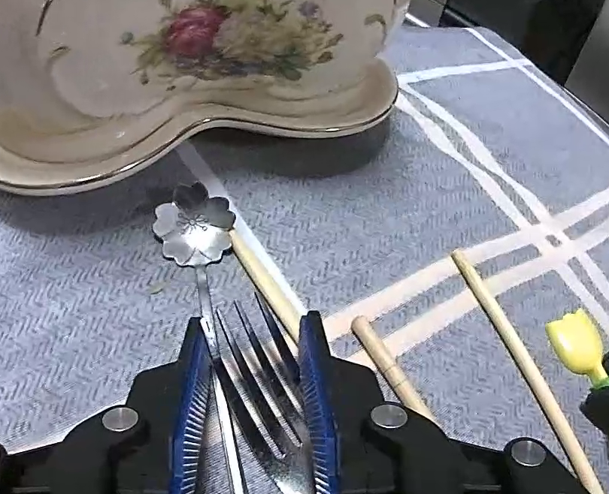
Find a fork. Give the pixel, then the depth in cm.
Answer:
(265, 382), 13.0 cm

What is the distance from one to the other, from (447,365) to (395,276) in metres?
0.037

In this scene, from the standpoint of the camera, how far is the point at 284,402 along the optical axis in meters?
0.128

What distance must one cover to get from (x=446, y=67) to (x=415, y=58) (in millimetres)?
21

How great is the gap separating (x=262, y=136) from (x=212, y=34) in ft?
0.227

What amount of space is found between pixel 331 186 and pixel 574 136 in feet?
0.577

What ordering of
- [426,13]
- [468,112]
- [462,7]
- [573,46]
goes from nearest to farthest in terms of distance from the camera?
[468,112]
[573,46]
[462,7]
[426,13]

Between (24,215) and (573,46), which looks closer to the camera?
(24,215)

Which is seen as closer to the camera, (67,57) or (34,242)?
(67,57)

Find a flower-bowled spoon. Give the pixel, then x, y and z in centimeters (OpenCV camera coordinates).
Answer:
(192, 222), at (-3.9, -0.8, 16.0)

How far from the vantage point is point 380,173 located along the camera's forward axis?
7.63 inches

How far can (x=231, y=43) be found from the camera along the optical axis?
0.439ft

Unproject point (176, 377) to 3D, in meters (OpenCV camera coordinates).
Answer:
(-0.027, 0.029, 0.096)

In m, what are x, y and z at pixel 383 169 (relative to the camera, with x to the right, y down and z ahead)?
(0.034, -0.033, 0.196)

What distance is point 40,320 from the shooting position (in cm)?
12.6

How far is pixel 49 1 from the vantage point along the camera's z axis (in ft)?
0.284

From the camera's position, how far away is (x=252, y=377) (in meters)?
0.131

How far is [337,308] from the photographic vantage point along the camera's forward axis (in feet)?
0.495

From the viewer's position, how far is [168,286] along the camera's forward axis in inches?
5.65
